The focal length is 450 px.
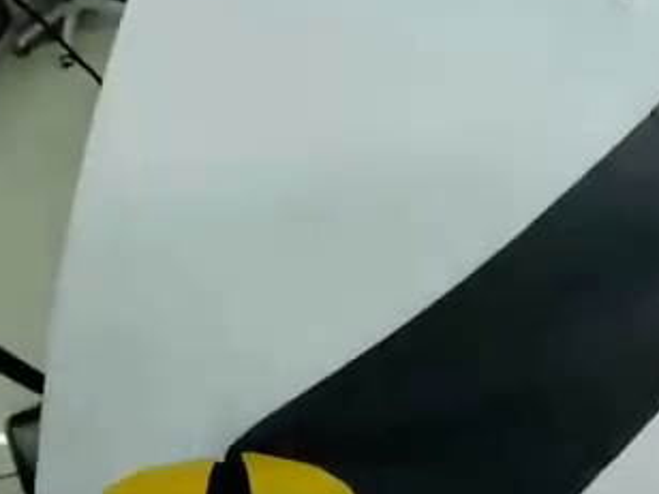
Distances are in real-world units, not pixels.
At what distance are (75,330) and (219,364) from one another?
6.1 cm

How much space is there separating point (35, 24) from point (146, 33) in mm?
1933

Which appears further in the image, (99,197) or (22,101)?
(22,101)

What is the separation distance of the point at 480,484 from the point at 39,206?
1326 millimetres

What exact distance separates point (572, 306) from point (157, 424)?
0.162 m

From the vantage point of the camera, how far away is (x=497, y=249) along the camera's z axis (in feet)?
0.597

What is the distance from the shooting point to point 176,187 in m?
0.194

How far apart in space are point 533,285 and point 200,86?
194 millimetres

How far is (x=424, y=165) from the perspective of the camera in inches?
8.03

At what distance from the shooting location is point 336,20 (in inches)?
10.64

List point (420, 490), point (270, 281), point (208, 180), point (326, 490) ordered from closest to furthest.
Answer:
1. point (326, 490)
2. point (420, 490)
3. point (270, 281)
4. point (208, 180)

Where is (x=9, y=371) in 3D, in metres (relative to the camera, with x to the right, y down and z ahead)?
(-0.410, 0.166, 0.469)

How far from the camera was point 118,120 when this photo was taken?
219mm

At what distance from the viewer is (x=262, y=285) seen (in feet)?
0.559

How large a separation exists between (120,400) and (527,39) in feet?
1.048

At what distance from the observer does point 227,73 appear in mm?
238

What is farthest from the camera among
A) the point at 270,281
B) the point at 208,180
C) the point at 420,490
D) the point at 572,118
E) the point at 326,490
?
the point at 572,118

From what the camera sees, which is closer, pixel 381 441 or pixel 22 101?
pixel 381 441

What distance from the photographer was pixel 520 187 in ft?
0.656

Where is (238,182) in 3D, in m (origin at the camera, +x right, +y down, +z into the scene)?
(-0.040, -0.028, 0.196)

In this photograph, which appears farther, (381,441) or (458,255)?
(458,255)

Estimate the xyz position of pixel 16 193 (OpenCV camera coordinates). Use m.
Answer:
(-0.935, -0.172, 1.129)

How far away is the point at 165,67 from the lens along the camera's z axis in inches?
9.58
